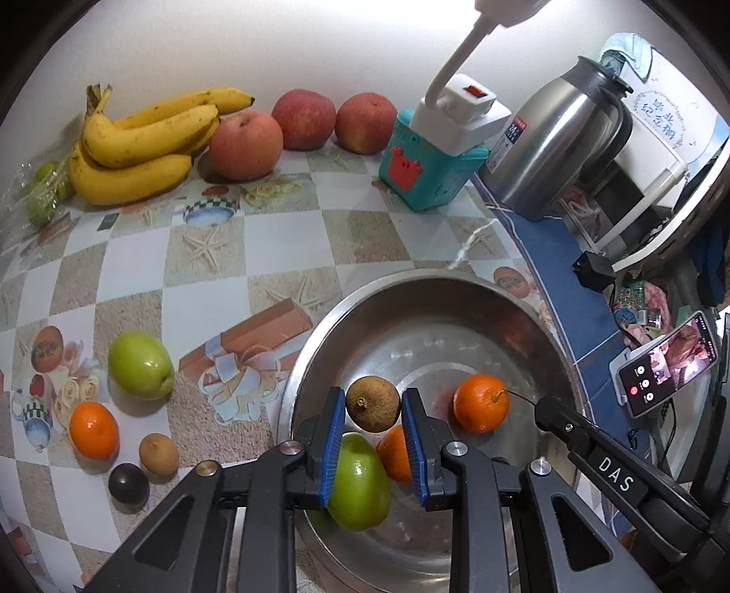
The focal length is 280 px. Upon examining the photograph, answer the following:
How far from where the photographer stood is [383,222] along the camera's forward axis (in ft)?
0.810

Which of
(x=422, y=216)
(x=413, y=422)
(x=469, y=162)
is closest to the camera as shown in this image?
(x=413, y=422)

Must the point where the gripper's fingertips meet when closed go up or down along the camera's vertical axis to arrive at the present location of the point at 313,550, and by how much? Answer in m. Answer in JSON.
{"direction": "down", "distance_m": 0.078}

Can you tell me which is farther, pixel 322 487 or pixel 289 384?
pixel 289 384

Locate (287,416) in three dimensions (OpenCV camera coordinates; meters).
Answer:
(-0.041, 0.047, 0.129)

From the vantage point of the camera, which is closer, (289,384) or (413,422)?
(413,422)

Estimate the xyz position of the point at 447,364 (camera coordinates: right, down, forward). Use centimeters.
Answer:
(5.8, 3.2, 20.4)

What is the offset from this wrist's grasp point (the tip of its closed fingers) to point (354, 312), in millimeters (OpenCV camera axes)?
(-9, -40, 35)

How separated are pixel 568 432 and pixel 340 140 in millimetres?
353

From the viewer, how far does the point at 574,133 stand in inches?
8.74

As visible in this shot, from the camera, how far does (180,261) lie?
0.571 ft

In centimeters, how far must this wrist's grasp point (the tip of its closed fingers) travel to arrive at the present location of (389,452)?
4.1

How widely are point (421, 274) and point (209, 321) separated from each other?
0.486ft

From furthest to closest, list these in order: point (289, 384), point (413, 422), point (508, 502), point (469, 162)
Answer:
1. point (469, 162)
2. point (289, 384)
3. point (413, 422)
4. point (508, 502)

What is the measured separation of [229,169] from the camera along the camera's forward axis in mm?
200

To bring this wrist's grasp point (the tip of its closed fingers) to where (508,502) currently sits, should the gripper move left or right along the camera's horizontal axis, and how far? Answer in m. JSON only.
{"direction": "right", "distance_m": 0.040}

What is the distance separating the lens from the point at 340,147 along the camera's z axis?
0.294 m

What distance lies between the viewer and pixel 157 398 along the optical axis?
4.89 inches

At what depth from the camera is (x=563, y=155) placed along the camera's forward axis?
254 mm

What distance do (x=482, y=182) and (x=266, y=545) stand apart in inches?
17.44

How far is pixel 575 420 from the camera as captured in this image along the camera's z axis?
12.4 centimetres

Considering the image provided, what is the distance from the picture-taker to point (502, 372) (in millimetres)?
214

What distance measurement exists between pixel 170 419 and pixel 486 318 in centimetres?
24.1

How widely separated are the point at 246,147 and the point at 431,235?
19.1 cm

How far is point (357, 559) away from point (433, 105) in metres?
0.300

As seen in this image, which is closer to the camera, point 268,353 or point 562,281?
point 268,353

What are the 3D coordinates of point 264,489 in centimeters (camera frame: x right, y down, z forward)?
(-2.6, 4.2, 5.7)
